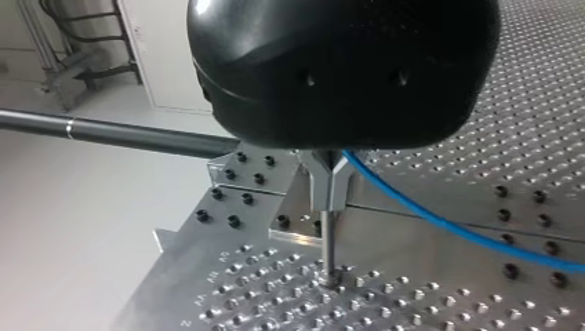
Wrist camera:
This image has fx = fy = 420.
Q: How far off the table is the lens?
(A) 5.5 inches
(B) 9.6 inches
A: (B)
